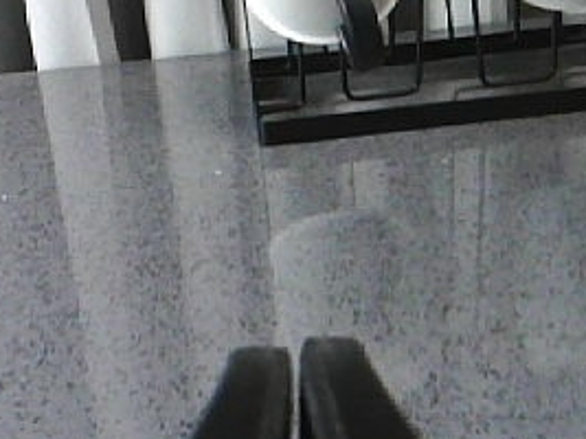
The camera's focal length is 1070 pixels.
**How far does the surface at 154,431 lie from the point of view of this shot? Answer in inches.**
13.9 in

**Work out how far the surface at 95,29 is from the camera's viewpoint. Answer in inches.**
30.0 in

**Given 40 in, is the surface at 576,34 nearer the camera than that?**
Yes

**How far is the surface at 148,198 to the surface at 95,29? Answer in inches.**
10.6 in

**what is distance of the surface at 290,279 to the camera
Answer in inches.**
17.3 in

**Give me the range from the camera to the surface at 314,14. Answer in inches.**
21.2 in

